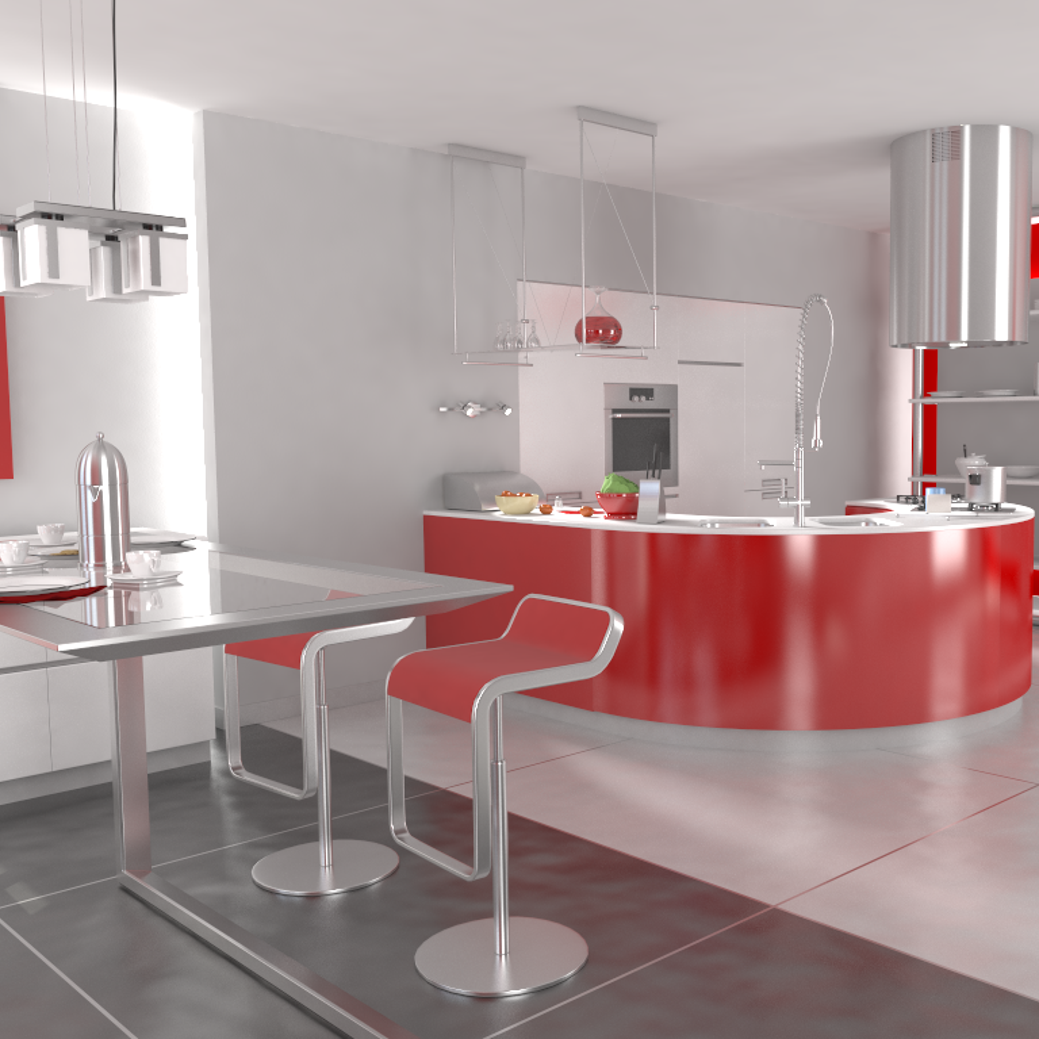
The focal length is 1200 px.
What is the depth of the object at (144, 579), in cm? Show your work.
Opposite edges: (107, 579), (178, 576)
Physical span ≈ 13.7 cm
Span in the image = √((178 - 107)² + (579 - 576)²) = 71 px
Distance from the camera = focal length × physical span / span in the image = 1200 × 13.7 / 71 = 231.5 cm
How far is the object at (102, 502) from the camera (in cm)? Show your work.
Opposite edges: (100, 433), (105, 570)
Physical span ≈ 29.9 cm
Span in the image = √((105 - 100)² + (570 - 433)²) = 137 px
Distance from the camera = focal length × physical span / span in the image = 1200 × 29.9 / 137 = 261.9 cm
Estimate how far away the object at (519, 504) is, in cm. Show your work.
Opposite edges: (497, 504), (538, 503)
Physical span ≈ 19.2 cm
Span in the image = √((538 - 497)² + (504 - 503)²) = 41 px
Distance from the camera = focal length × physical span / span in the image = 1200 × 19.2 / 41 = 562.0 cm
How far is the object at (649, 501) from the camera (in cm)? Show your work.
Opposite edges: (651, 479), (651, 524)
Physical span ≈ 18.6 cm
Span in the image = 524 - 479 = 45 px
Distance from the camera = focal length × physical span / span in the image = 1200 × 18.6 / 45 = 496.0 cm
